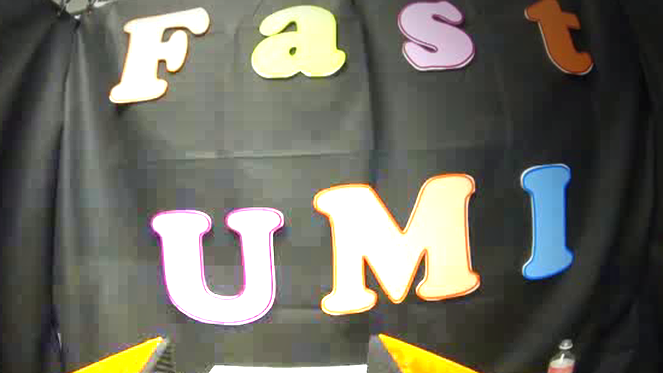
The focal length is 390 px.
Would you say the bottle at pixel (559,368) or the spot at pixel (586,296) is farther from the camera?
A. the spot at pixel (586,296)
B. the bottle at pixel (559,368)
A
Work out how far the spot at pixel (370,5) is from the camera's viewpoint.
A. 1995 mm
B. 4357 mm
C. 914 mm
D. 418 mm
C
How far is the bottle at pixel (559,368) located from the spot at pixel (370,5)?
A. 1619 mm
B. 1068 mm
B
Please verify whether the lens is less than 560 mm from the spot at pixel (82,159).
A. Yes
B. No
B
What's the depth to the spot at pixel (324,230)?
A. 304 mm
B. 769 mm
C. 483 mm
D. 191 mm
B
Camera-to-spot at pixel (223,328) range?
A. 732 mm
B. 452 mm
A
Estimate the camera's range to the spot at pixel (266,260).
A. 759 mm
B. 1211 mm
A
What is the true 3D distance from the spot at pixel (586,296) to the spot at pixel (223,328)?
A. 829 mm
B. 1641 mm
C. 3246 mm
A
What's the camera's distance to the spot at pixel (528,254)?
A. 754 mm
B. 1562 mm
A
